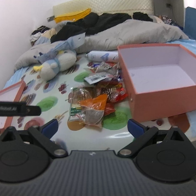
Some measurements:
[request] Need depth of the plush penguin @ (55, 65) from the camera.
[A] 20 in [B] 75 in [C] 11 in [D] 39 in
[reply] [A]
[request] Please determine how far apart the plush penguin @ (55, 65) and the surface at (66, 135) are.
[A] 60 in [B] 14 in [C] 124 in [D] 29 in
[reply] [B]
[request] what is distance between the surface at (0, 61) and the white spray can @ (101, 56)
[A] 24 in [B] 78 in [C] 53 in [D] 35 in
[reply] [C]
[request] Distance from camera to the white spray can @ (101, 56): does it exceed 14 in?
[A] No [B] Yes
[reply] [B]
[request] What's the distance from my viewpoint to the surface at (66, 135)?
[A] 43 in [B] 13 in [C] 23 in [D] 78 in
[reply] [B]
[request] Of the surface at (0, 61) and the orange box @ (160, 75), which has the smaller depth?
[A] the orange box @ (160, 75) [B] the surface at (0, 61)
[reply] [A]
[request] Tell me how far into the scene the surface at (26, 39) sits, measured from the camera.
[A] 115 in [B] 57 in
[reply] [B]
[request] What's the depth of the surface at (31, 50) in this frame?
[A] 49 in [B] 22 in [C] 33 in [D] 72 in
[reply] [C]
